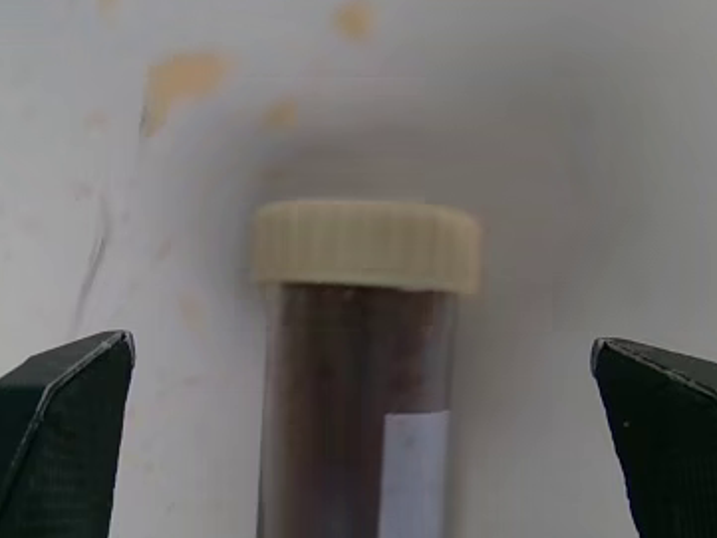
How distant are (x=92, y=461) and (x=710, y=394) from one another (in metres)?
0.06

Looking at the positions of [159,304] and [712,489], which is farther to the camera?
[159,304]

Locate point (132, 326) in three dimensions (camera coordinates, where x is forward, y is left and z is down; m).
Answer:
(0.139, 0.041, 0.010)

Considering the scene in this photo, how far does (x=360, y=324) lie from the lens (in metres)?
0.12

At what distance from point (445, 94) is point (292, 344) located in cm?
5.4

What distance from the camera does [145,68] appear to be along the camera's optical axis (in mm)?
143

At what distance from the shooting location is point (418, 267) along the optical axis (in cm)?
11.5

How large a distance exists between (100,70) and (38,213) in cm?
2.9

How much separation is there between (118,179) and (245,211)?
25mm

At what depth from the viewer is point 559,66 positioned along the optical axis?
141 mm

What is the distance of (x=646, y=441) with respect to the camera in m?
0.09

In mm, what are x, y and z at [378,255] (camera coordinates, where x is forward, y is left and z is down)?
(113, -3, -2)

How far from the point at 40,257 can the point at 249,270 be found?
40mm

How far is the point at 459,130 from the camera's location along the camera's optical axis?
140mm

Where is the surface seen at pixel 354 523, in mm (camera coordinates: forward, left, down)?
(113, 1, 37)

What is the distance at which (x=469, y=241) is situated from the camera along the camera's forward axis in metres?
0.12

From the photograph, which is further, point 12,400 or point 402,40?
point 402,40

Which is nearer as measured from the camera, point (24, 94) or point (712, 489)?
point (712, 489)

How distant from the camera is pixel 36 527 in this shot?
65mm

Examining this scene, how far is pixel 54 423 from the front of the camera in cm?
7.1
